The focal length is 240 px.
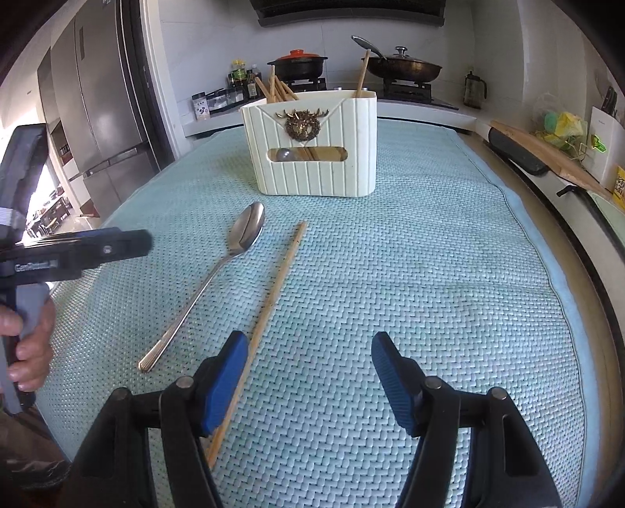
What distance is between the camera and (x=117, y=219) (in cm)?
35.7

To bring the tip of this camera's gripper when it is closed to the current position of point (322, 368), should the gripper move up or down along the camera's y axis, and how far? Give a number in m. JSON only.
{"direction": "down", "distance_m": 0.028}

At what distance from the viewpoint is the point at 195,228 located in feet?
0.92

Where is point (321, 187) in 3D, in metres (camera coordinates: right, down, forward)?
(0.016, -0.102, 0.285)

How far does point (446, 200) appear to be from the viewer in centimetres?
27.4

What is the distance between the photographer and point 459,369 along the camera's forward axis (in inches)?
5.17

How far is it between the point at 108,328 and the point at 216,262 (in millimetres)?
145

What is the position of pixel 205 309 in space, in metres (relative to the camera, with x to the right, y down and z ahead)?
(-0.087, 0.033, 0.188)

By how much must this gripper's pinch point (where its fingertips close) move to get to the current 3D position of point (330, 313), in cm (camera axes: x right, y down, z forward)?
(1.5, -0.4, 4.7)

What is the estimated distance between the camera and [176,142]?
71.4 cm

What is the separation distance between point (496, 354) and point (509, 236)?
0.17 m

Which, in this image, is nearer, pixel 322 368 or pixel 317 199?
pixel 322 368

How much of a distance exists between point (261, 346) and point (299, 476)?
95 millimetres

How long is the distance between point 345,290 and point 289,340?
6.0 centimetres

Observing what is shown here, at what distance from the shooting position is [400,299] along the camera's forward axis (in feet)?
0.58

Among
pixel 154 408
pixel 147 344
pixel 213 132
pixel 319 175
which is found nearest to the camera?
pixel 154 408

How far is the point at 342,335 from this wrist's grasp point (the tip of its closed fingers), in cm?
4.2

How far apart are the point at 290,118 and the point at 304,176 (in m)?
0.08

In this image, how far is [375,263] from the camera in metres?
0.21

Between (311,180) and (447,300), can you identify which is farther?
(311,180)

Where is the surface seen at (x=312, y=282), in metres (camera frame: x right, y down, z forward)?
(0.003, 0.010, 0.200)

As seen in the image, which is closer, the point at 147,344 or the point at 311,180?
the point at 147,344

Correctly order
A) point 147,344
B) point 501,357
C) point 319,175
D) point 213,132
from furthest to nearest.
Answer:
1. point 213,132
2. point 319,175
3. point 147,344
4. point 501,357

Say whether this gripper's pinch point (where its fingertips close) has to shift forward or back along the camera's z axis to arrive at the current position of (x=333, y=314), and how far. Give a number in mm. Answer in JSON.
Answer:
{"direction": "forward", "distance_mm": 47}

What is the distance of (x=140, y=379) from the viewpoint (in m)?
0.14

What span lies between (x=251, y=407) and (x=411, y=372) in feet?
0.34

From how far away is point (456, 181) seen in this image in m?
0.30
